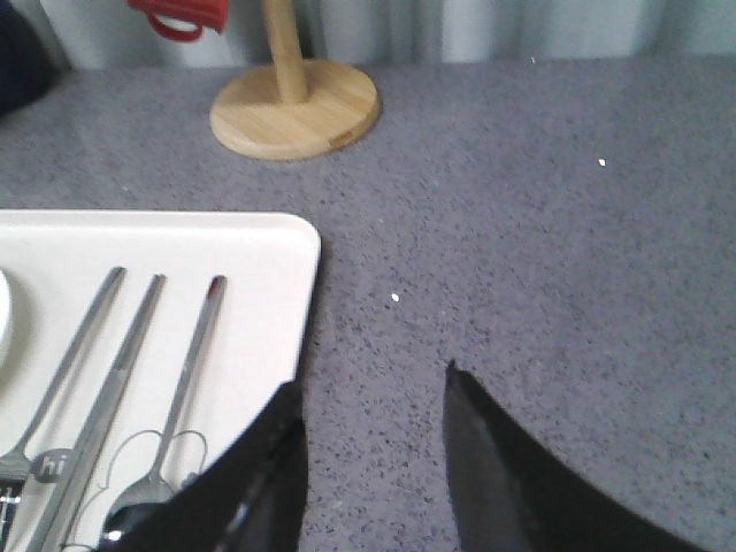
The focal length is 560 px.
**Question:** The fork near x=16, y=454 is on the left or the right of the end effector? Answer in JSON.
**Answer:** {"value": "left"}

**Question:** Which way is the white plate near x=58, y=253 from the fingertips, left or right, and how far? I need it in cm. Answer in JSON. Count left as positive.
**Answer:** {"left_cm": 21.7}

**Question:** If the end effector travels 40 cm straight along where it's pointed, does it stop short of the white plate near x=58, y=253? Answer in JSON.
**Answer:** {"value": false}

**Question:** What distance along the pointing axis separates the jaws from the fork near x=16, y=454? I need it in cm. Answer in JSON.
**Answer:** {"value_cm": 13.0}

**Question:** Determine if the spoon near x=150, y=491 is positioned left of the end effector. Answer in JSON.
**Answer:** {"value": true}

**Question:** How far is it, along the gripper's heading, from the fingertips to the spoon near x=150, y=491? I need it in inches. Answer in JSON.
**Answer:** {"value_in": 4.3}

